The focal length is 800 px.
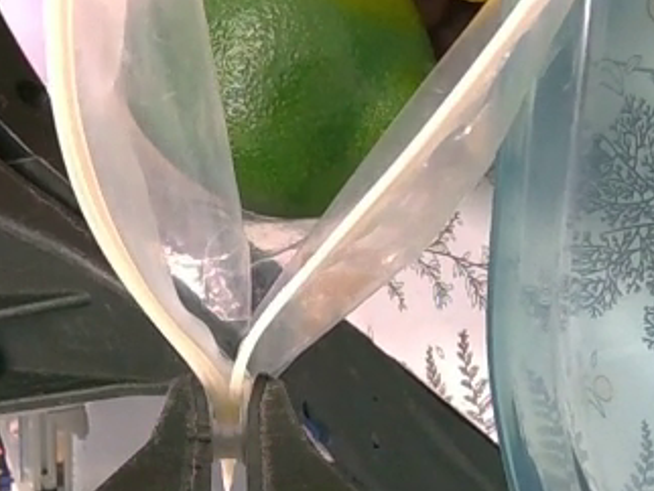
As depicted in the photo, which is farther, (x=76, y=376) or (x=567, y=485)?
(x=567, y=485)

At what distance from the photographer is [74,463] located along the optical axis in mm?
838

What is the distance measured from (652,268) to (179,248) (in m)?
0.124

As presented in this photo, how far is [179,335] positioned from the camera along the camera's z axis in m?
0.139

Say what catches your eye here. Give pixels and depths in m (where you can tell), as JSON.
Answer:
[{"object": "green round fruit", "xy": [301, 55]}, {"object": "zipper strip", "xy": [242, 370], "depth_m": 0.140}]

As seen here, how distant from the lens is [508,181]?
0.770 ft

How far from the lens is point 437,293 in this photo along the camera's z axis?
28.4cm

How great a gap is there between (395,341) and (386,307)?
0.014 m

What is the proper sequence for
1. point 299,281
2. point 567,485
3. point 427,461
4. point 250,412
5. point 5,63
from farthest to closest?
point 427,461
point 567,485
point 5,63
point 299,281
point 250,412

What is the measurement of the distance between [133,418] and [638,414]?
48.9cm

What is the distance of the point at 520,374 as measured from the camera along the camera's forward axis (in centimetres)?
23.9

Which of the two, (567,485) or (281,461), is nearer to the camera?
(281,461)

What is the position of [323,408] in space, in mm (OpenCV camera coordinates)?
(-2, 74, 360)

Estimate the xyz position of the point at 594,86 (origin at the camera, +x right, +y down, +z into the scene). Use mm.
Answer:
(70, -42, 223)

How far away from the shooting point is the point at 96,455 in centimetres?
75.3

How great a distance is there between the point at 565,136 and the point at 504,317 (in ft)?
0.176

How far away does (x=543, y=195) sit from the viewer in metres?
0.234

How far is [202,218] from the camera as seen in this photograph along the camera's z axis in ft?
0.532
